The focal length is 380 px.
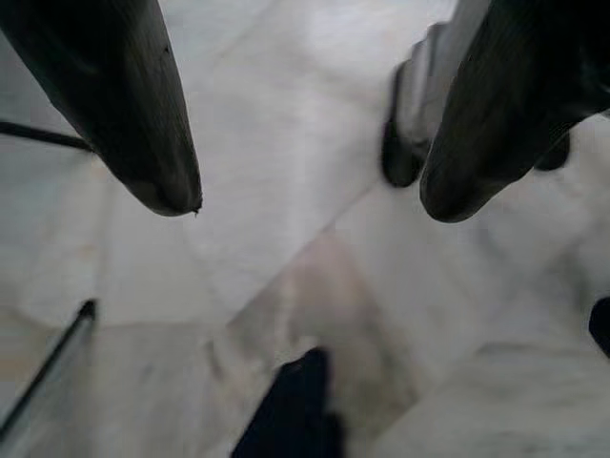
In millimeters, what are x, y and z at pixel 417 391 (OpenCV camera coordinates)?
(180, 245, 597)

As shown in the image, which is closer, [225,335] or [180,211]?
[180,211]

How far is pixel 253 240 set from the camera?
2.018 feet

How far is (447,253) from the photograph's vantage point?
591 millimetres

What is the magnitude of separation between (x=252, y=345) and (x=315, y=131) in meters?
0.36

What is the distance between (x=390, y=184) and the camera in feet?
1.96

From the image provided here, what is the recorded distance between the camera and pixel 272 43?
2.016 feet

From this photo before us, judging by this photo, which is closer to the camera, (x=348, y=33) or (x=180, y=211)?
(x=180, y=211)

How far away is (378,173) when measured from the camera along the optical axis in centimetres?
59.7

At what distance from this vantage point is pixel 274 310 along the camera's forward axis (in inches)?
24.19

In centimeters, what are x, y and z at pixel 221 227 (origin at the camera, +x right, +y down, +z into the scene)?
(-13.4, -1.4, 61.9)

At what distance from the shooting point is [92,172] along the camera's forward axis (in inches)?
27.05

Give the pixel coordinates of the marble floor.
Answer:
(286, 143)

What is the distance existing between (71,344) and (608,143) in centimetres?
94.7

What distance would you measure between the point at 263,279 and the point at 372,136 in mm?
284

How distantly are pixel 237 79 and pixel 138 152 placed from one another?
0.60 meters

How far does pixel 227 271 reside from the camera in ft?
2.03

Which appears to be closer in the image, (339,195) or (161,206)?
(161,206)
